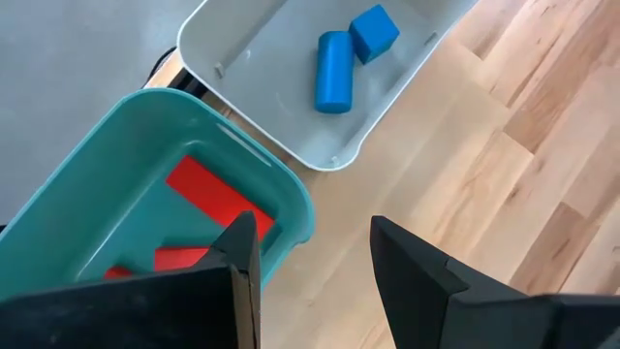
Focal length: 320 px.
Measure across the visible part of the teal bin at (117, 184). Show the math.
Actual size ≈ 16.4 cm
Edge pixels: (34, 195), (303, 185)
Size in pixels = √((303 - 34)² + (195 - 185)²) = 269 px
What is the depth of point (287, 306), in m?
0.264
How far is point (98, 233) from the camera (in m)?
0.253
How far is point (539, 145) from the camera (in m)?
0.289
